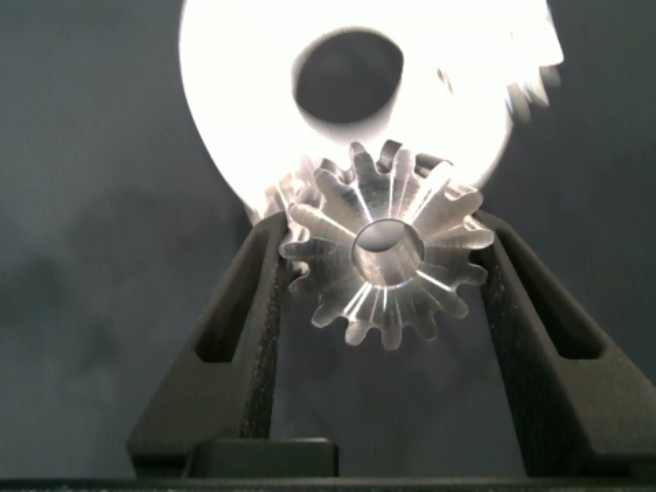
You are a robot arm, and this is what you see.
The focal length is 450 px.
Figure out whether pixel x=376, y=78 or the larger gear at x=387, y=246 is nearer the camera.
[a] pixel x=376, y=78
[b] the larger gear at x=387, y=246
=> [b] the larger gear at x=387, y=246
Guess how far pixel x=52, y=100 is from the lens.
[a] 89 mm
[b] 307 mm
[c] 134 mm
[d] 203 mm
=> [d] 203 mm
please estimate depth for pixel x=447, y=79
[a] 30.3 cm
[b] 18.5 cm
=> [b] 18.5 cm
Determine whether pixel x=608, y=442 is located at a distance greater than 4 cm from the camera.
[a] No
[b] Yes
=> [b] Yes
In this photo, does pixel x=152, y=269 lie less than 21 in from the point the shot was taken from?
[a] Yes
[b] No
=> [a] Yes
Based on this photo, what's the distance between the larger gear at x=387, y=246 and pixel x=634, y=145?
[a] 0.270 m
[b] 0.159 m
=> [b] 0.159 m
